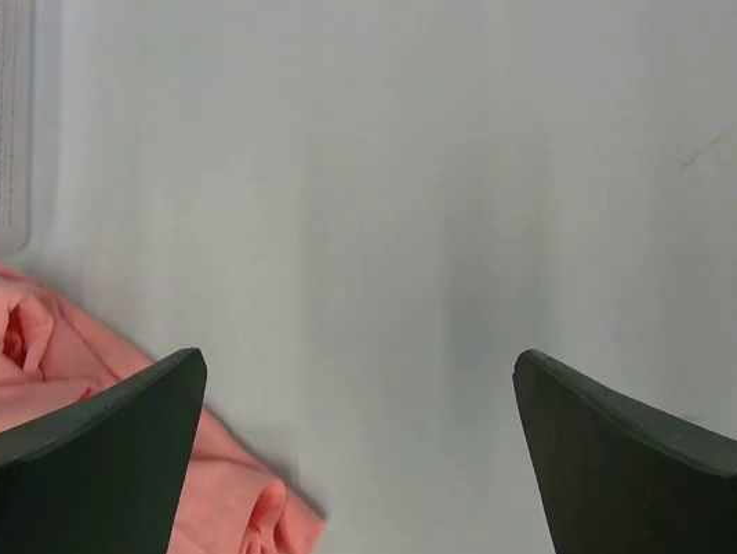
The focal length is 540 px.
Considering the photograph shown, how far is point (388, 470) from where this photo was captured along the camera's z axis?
33.4 centimetres

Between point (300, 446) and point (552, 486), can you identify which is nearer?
point (552, 486)

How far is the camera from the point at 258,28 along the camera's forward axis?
1.384ft

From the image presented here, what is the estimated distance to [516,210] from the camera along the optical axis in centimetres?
32.5

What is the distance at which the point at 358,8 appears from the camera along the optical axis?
38.9cm

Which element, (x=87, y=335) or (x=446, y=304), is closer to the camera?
(x=446, y=304)

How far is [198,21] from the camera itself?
44.8cm

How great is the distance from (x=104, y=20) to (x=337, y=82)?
0.264 m

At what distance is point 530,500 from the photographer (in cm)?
30.0

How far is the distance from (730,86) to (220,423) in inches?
14.82

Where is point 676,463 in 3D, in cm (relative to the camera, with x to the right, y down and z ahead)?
(4.3, 2.6, 7.4)

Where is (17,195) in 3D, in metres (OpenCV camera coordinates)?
(-0.311, -0.072, 0.474)

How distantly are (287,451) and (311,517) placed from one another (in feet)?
0.154

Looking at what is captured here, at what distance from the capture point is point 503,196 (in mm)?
329

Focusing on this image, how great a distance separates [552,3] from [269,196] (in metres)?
0.221

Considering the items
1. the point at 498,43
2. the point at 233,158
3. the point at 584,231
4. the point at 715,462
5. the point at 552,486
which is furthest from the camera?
the point at 233,158

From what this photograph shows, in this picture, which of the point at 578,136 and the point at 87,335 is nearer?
the point at 578,136

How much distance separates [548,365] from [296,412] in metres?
0.264

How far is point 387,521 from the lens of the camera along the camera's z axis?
1.084ft

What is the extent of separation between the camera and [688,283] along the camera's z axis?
285 mm

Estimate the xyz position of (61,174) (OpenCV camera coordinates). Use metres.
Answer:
(-0.282, -0.094, 0.492)

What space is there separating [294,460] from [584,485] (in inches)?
11.23

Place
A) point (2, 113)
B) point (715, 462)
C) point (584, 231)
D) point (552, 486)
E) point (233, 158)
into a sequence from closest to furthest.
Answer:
point (715, 462)
point (552, 486)
point (584, 231)
point (233, 158)
point (2, 113)
